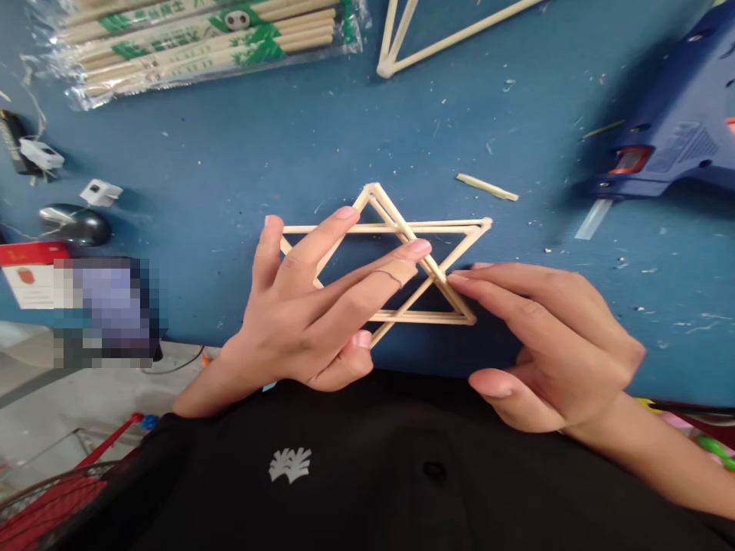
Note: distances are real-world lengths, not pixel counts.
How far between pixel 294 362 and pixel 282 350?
0.013m

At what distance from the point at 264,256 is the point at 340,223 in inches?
2.30

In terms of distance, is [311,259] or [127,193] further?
[127,193]

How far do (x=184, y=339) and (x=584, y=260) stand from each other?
0.372m

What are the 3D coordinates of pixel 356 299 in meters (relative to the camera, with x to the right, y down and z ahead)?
(-0.006, 0.015, 0.118)

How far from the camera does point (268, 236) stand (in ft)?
0.499

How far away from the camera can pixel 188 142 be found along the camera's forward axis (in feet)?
0.579

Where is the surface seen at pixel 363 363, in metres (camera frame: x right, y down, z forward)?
(-0.003, 0.070, 0.149)

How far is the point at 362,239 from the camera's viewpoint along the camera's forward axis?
19.4 cm

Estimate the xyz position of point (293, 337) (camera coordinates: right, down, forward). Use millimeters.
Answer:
(-43, 48, 139)

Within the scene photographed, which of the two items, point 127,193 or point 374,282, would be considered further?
point 127,193

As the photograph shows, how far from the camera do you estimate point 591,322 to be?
0.471 ft

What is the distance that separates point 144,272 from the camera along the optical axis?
238mm

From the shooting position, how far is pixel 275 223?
15.2 centimetres

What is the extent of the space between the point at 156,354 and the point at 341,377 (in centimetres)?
24.6

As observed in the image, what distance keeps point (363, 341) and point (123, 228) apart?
0.861 feet

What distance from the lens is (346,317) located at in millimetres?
123

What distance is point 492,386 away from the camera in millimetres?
121

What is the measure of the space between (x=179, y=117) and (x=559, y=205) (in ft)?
0.937

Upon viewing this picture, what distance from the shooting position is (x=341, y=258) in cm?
20.1
